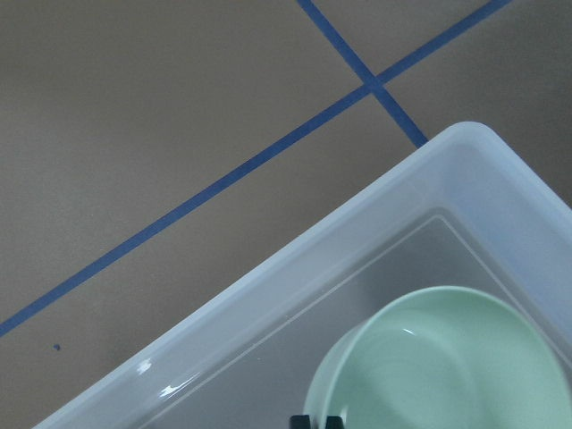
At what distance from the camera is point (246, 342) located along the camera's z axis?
0.949 feet

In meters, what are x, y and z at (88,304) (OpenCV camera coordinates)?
(-0.155, 0.068, 0.325)

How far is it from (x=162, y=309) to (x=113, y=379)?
3.04 inches

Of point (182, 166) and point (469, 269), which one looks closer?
point (469, 269)

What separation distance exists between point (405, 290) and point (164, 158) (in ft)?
0.71

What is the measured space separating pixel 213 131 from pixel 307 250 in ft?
0.51

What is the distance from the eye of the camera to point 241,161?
32.9cm

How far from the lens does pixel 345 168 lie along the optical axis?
1.015 feet

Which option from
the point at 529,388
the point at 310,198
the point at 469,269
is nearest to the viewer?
the point at 529,388

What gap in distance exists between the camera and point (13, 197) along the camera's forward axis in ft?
1.21

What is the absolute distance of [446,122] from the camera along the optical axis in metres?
0.30

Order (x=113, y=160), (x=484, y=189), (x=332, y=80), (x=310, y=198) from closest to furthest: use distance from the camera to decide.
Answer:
(x=484, y=189)
(x=310, y=198)
(x=332, y=80)
(x=113, y=160)

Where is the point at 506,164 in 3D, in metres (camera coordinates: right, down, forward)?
(0.104, -0.025, 0.197)

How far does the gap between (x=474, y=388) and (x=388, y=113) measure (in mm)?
194

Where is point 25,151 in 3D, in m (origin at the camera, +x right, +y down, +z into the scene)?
(-0.239, -0.060, 0.380)

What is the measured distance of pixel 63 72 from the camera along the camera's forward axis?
0.40 meters

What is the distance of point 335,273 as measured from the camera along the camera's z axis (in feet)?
0.95

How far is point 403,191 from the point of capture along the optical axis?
9.86 inches

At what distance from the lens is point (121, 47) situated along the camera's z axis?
388 mm

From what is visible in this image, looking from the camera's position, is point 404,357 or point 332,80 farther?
point 332,80

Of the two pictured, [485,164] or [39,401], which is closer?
[485,164]

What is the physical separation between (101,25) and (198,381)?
1.119 ft

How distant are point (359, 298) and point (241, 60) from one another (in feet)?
0.72
